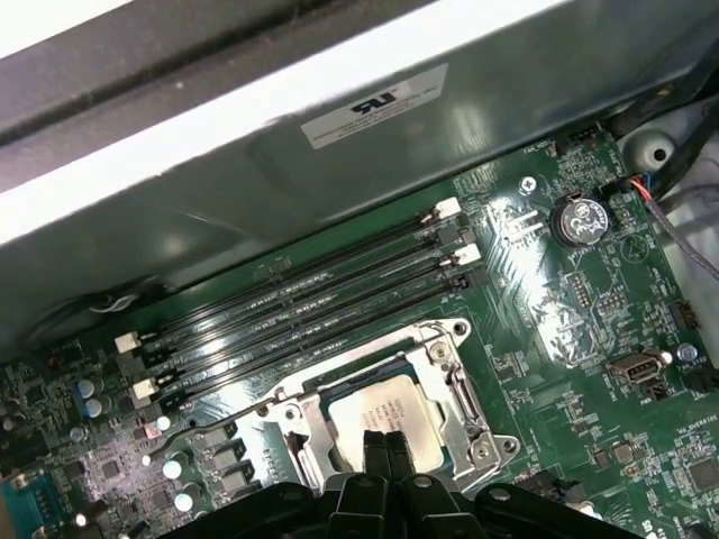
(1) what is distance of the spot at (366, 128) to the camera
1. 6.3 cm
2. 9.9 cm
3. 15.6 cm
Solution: 2.
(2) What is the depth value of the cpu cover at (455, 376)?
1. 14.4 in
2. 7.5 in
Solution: 2.
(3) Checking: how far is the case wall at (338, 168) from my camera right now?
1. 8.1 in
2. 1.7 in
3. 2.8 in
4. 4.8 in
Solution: 4.
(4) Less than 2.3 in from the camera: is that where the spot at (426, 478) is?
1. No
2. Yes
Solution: 1.
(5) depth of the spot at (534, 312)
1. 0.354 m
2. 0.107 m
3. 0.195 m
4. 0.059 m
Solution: 3.
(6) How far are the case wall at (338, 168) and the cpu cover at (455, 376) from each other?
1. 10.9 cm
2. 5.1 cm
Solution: 1.
